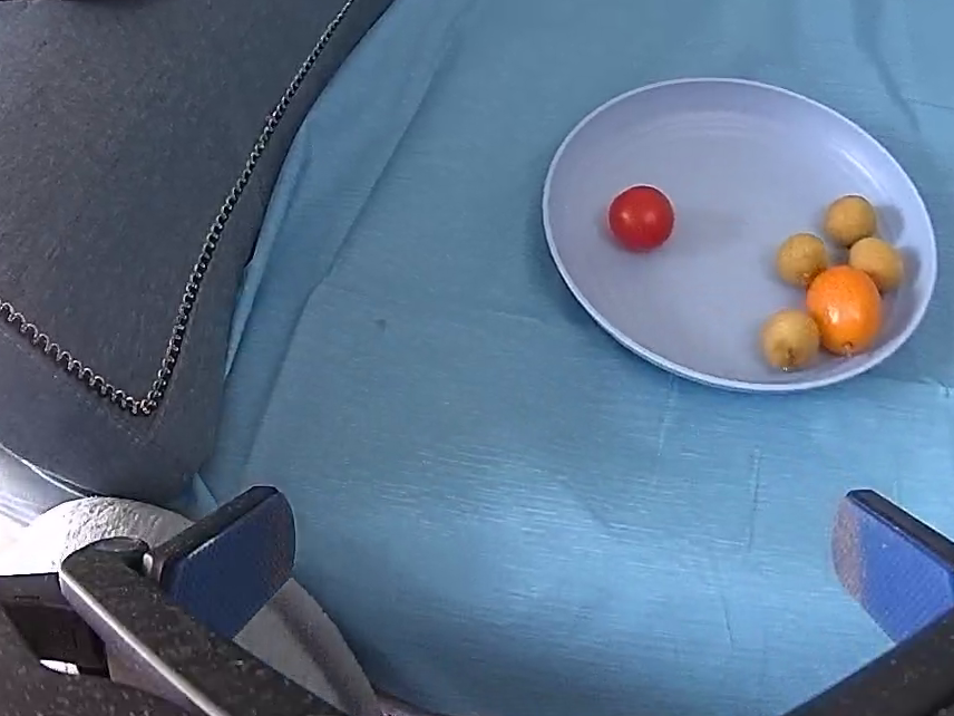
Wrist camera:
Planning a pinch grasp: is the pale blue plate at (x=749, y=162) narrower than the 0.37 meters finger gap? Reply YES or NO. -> YES
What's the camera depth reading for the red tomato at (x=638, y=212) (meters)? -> 0.380 meters
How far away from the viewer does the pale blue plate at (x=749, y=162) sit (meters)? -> 0.424 meters
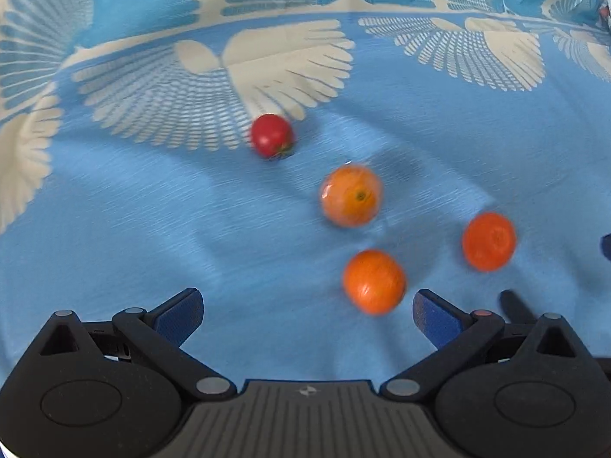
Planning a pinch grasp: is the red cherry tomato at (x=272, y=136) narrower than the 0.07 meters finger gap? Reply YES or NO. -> YES
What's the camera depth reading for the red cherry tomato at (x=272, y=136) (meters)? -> 0.207 meters
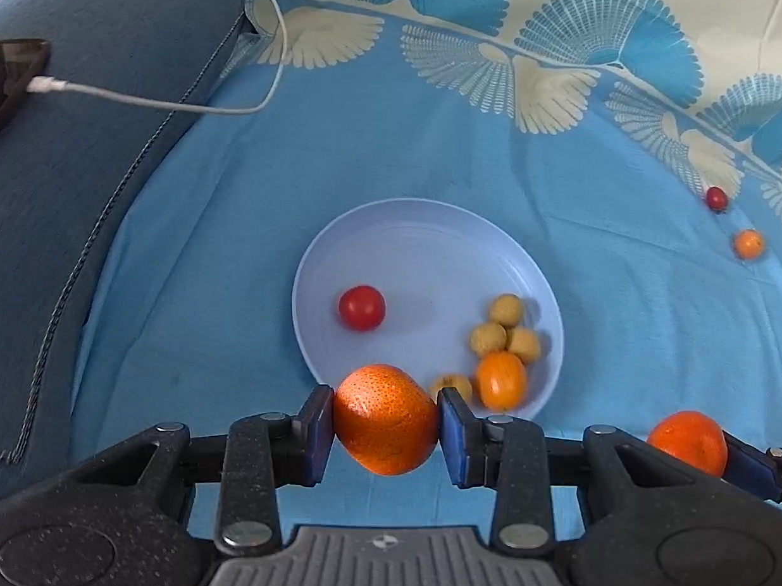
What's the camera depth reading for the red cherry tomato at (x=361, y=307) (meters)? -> 0.299 meters
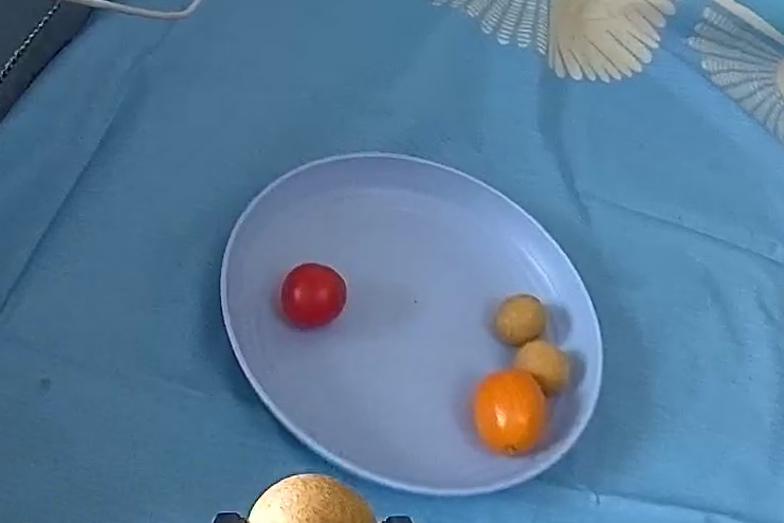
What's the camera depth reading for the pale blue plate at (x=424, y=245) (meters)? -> 0.409 meters
